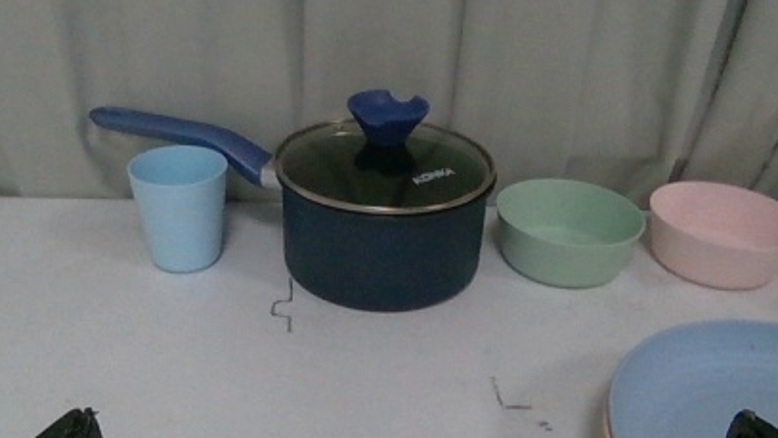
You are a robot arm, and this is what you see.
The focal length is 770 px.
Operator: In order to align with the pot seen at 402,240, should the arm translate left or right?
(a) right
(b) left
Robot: (a)
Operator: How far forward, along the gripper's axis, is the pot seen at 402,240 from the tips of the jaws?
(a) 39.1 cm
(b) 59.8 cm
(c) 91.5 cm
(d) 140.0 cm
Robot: (a)
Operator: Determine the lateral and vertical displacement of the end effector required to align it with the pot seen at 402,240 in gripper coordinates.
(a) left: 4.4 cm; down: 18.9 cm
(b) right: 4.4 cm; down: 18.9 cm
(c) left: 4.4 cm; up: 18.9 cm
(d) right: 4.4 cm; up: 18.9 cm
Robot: (b)
